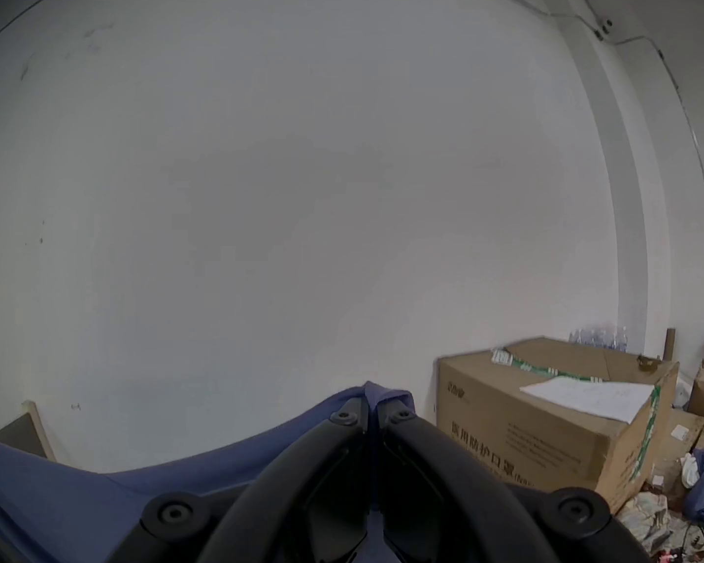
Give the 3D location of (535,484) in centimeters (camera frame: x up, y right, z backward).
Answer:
(-41.4, 35.7, -38.2)

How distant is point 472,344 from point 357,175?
666 millimetres

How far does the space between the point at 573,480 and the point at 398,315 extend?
635mm

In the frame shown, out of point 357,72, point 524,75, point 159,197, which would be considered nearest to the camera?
point 159,197

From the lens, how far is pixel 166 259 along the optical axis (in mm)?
659

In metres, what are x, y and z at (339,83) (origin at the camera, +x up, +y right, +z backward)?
(0.629, -0.054, -0.754)

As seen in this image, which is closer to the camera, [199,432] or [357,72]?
[199,432]

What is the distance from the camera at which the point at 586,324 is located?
993 mm

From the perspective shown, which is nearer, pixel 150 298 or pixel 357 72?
pixel 150 298

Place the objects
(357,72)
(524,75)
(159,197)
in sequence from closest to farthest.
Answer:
1. (159,197)
2. (357,72)
3. (524,75)

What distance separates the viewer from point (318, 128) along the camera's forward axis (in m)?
0.749

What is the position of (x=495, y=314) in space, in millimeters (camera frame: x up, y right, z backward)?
(-119, 507, -900)

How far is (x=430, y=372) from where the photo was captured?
2.793 feet

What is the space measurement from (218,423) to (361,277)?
0.606 meters

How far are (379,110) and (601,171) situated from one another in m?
1.250

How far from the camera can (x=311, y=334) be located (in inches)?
30.39

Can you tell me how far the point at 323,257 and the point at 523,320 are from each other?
775mm

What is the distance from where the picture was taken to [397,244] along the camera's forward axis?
81.9 cm

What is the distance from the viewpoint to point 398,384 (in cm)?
84.3

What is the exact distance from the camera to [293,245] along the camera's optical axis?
2.463ft

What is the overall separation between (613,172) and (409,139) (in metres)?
1.210

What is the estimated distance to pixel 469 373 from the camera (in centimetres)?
67.8

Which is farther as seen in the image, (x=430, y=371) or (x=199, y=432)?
(x=430, y=371)
